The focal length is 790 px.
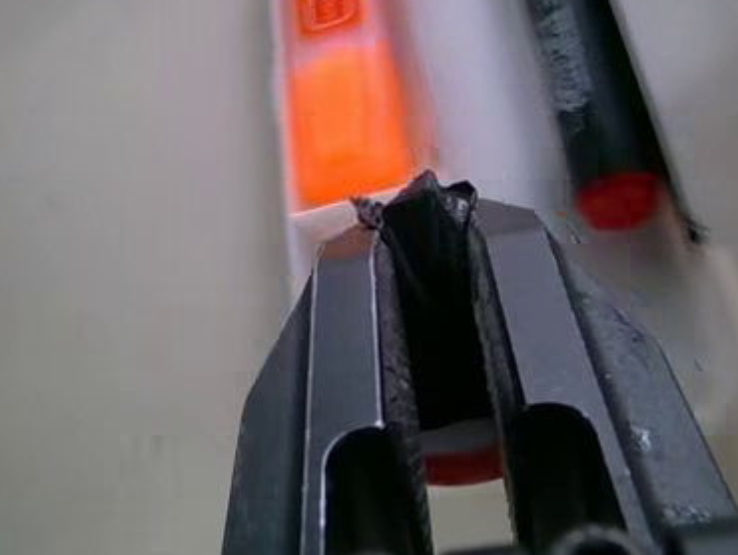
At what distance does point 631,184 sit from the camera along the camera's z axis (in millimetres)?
159

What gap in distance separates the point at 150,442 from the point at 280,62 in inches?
3.87

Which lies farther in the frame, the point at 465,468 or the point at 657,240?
the point at 657,240

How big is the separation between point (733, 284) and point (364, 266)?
0.106 m

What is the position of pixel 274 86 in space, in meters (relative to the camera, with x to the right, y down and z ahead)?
(-0.027, -0.053, 0.217)

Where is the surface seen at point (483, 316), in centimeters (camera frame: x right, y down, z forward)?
(1.1, 0.4, 7.6)

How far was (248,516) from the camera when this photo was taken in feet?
0.211

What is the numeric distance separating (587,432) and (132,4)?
22.4cm

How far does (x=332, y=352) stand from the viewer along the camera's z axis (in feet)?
0.240

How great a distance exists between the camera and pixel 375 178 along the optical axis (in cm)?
17.8

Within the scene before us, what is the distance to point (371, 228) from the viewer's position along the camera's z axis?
0.096 m

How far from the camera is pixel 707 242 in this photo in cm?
16.0

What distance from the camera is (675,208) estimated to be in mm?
164

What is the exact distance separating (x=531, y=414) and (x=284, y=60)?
153mm

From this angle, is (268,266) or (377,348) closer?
(377,348)

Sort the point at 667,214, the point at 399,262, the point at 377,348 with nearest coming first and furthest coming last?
1. the point at 377,348
2. the point at 399,262
3. the point at 667,214

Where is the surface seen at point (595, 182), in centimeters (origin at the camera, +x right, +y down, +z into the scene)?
(4.6, -2.0, 16.1)

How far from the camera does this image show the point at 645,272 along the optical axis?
167mm

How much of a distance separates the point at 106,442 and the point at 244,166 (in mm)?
77

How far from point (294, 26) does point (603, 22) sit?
78mm

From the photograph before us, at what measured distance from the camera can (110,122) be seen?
226mm

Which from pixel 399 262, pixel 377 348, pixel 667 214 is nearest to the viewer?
pixel 377 348

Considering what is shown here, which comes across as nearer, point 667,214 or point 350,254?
point 350,254
